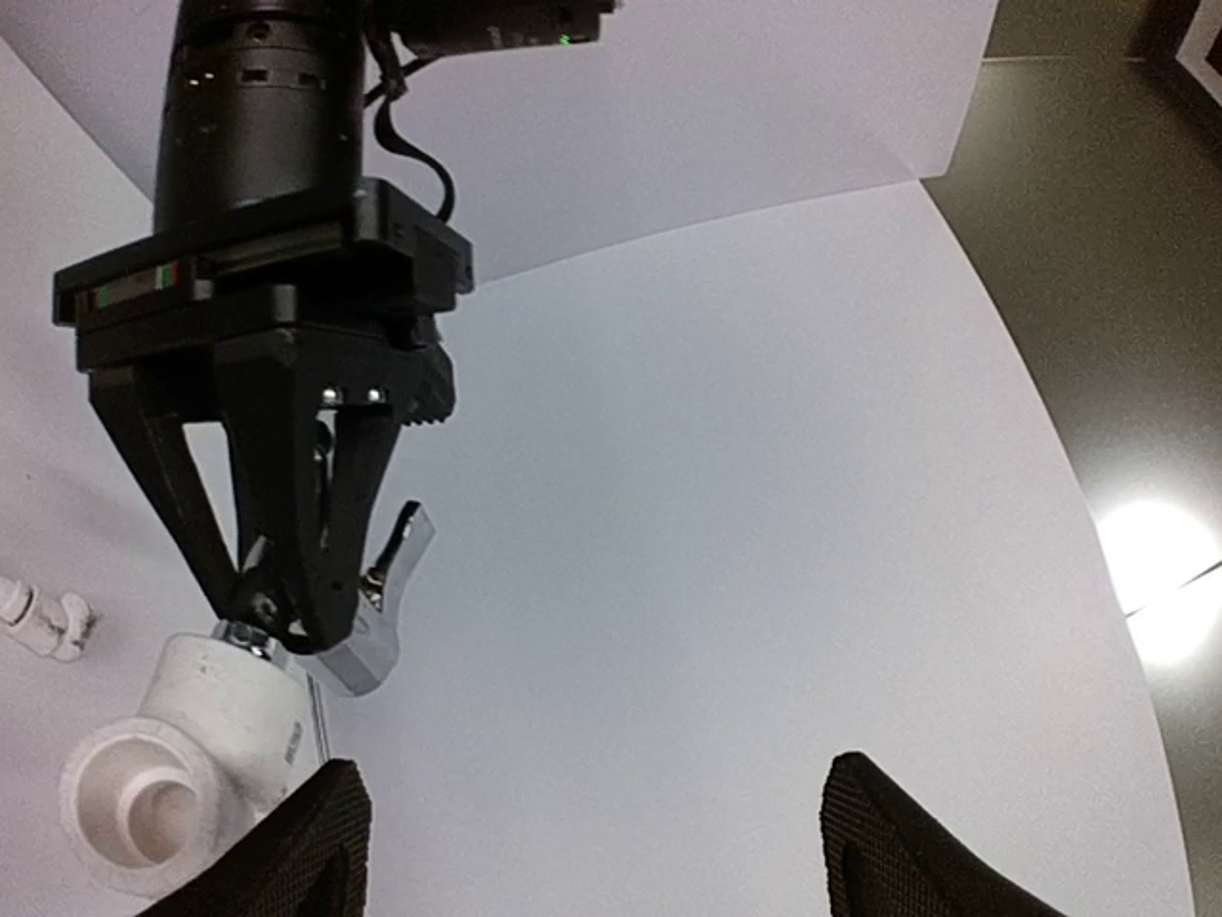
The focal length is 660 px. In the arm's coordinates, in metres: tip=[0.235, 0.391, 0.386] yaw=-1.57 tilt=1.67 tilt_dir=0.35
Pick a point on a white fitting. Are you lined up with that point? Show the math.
White fitting: at (167, 784)
Going straight down, the gripper lands at: (181, 848)
Offset right in the picture: about -0.013 m
Offset up in the picture: about 0.003 m
Picture right, in the arm's axes = (cos(yaw), sin(yaw)) = (cos(-1.57), sin(-1.57)) = (0.001, -1.000)
Picture up, in the arm's axes = (-sin(yaw), cos(yaw)) = (1.000, 0.001)
Move = offset right * picture right + offset up * picture up = -0.013 * (0.001, -1.000) + 0.003 * (1.000, 0.001) = (0.003, 0.013) m
Goal = tip + move = (0.235, 0.391) + (0.003, 0.013) = (0.238, 0.404) m
Length of the move = sqrt(0.003^2 + 0.013^2) = 0.013 m
Lined up (within 0.02 m)? 0.013 < 0.02, so yes
